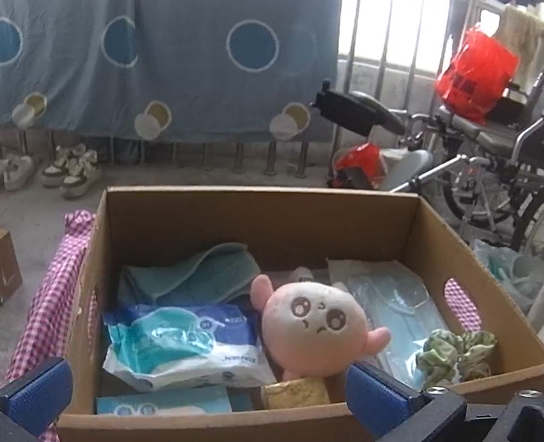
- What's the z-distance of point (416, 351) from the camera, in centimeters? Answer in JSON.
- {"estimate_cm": 37.6}
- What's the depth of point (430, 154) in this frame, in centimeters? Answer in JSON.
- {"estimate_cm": 114.7}
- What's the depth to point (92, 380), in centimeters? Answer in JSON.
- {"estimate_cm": 27.2}
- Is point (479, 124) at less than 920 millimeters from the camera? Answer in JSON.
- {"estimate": false}
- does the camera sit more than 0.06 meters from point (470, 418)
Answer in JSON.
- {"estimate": true}
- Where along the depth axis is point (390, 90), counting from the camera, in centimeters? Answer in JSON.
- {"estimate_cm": 174.4}
